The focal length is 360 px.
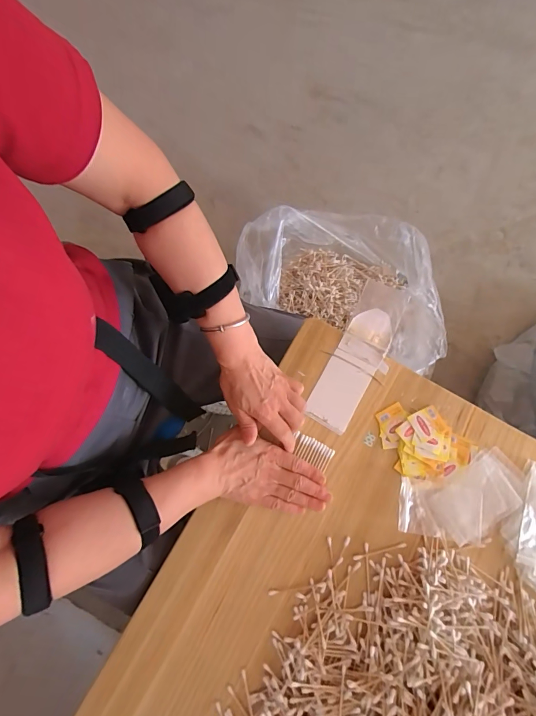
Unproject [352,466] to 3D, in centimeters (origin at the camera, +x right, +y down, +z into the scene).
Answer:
(11.0, 14.1, 47.2)

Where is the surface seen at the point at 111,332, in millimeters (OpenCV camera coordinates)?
(-166, -27, 384)

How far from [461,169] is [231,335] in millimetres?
1194

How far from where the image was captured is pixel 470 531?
44.6 centimetres

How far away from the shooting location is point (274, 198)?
1.23 metres

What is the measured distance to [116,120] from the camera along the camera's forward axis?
0.977ft

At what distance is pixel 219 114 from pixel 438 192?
825 millimetres

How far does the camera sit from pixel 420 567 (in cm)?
43.7

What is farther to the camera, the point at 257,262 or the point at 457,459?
the point at 257,262

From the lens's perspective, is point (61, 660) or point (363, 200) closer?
point (61, 660)

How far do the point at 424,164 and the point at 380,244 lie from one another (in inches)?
20.55

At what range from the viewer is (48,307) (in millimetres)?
237

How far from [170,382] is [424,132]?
1.26 metres

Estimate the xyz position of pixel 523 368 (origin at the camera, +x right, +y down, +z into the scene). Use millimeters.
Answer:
(642, 25, 909)

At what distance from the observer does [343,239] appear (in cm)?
98.0

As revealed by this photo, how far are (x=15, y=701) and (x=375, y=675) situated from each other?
0.59m

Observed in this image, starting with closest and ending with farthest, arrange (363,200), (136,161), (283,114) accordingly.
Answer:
(136,161), (363,200), (283,114)

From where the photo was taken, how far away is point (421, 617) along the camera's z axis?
1.332ft

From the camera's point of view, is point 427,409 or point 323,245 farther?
point 323,245

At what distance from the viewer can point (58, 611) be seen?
761 millimetres

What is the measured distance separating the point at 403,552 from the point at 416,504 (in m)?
0.06

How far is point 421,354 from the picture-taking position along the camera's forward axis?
2.649ft

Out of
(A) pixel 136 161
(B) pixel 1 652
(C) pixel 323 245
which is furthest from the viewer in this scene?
(C) pixel 323 245
